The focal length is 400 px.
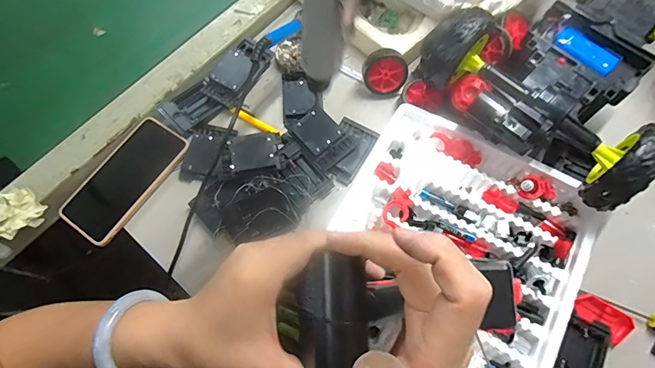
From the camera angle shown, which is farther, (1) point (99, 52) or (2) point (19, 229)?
(1) point (99, 52)

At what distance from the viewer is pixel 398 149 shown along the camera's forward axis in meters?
0.492

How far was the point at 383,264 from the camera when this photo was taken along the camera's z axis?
201mm

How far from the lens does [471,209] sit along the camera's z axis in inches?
17.92

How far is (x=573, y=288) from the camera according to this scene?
0.412 metres

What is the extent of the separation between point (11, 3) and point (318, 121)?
53.5 cm

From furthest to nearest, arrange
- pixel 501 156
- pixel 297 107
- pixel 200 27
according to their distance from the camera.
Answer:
pixel 200 27
pixel 297 107
pixel 501 156

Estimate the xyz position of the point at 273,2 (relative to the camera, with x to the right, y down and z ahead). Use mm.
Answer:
(-79, -264, 574)

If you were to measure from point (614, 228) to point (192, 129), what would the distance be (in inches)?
20.94

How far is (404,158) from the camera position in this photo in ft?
1.614

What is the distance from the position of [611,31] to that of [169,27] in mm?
577

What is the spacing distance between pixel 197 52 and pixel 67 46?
0.621 feet

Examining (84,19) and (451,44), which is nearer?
(451,44)

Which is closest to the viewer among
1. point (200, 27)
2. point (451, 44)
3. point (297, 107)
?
point (451, 44)

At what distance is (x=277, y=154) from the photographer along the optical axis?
48.7cm

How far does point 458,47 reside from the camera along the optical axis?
0.419 metres

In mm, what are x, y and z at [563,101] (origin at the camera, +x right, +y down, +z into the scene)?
(241, -84, 411)

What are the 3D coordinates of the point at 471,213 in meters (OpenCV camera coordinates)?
(0.163, 0.034, 0.453)

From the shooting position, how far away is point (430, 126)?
19.34 inches

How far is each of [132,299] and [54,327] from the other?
0.067m

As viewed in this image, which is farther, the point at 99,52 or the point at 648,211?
the point at 99,52

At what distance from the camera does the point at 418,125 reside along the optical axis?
0.503 m

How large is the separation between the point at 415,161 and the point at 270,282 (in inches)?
12.08
